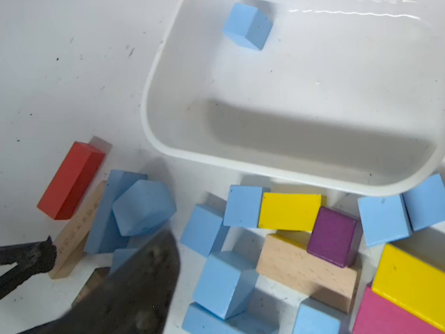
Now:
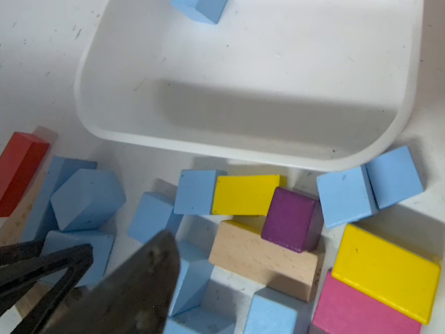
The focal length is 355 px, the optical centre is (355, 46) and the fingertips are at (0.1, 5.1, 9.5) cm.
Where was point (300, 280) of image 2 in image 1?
[341, 293]
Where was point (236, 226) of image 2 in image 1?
[281, 240]
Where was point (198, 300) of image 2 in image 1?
[244, 306]
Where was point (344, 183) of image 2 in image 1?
[383, 206]
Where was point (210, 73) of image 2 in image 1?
[255, 96]
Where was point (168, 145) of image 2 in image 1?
[217, 162]
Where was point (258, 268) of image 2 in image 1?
[302, 280]
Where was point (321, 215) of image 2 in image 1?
[361, 234]
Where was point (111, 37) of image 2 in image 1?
[171, 60]
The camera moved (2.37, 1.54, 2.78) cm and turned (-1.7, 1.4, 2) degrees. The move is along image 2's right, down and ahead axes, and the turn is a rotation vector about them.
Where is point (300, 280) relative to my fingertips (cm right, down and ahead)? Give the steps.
Match in image 1: (341, 293)
Lens distortion: small
Corrected for the turn = (341, 293) rotated by (1.7, -1.4, -2) degrees = (341, 278)
Parallax in x = 341 − 300 = 41 px
Pixels from centre = 341 − 355 = -14 px
Depth = (focal length × move right − pixels from centre × move ahead) / parallax = (355 × 2.37 − (-14) × 2.78) / 41 = (841.35 − (-38.92)) / 41 = 880.27 / 41 = 21.5 cm
Right of the camera ≈ -3.3 cm
Down from the camera ≈ 13.2 cm
Offset = (right, down, depth) − fingertips = (-3.3, 13.2, 21.5) − (0.1, 5.1, 9.5) = (-3.4, 8.1, 12.0) cm
Would closing now pinch that exact spot? no
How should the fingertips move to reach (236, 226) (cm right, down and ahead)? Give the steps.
Match in image 1: (281, 240)
Lens distortion: small
Corrected for the turn = (281, 240) rotated by (1.7, -1.4, -2) degrees = (280, 230)
Parallax in x = 280 − 236 = 44 px
Pixels from centre = 280 − 355 = -75 px
Depth = (focal length × move right − pixels from centre × move ahead) / parallax = (355 × 2.37 − (-75) × 2.78) / 44 = (841.35 − (-208.5)) / 44 = 1049.85 / 44 = 23.9 cm
Right of the camera ≈ -8.1 cm
Down from the camera ≈ 11.3 cm
Offset = (right, down, depth) − fingertips = (-8.1, 11.3, 23.9) − (0.1, 5.1, 9.5) = (-8.2, 6.2, 14.4) cm
Would closing now pinch that exact spot? no
